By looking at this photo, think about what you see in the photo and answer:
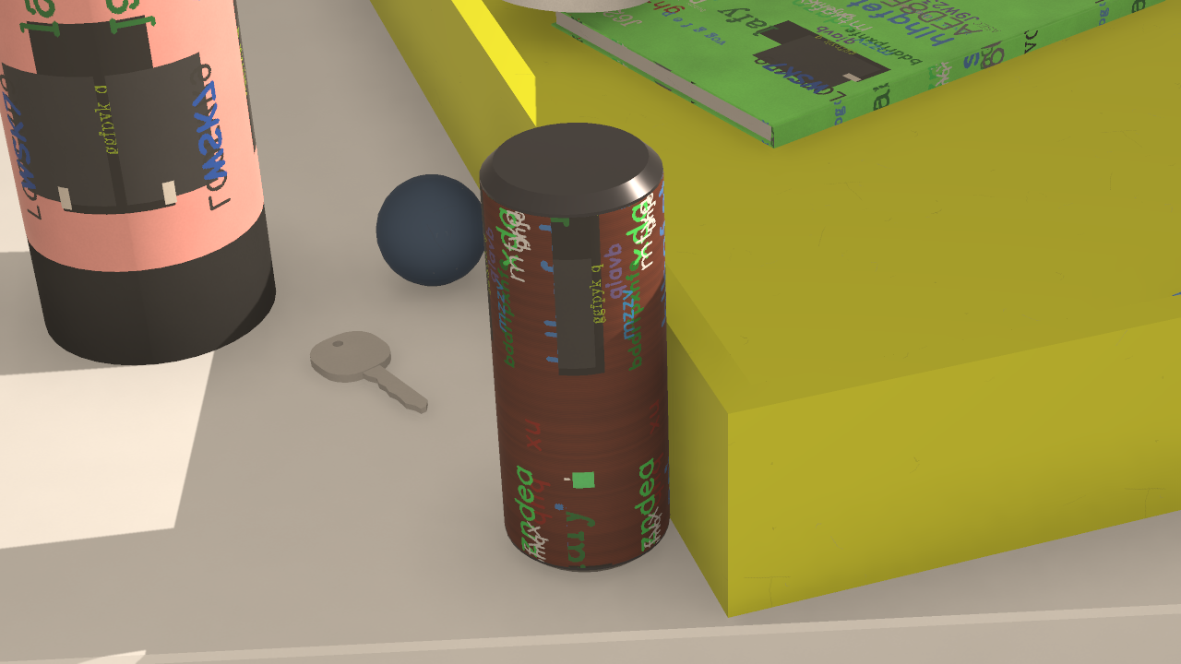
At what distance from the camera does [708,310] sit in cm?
76.1

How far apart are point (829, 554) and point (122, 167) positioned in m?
0.28

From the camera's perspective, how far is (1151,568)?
630 millimetres

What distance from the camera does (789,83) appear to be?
0.90 metres

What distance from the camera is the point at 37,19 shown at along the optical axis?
2.222 ft

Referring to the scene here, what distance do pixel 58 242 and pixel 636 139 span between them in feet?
0.80

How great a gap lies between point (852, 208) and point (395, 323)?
19.3 centimetres

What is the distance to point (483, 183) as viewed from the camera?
1.906 feet

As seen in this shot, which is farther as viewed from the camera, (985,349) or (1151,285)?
(1151,285)

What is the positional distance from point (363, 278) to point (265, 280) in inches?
1.69

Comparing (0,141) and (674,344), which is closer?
(674,344)

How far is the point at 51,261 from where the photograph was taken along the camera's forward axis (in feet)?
2.42

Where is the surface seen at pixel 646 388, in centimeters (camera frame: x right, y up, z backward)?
(1.7, -1.7, -60.7)

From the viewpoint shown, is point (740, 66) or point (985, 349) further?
point (740, 66)

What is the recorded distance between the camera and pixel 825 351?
73.4 cm

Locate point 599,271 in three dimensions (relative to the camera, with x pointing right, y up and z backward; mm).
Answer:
(2, 17, -576)

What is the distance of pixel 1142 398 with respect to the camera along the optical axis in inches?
24.55
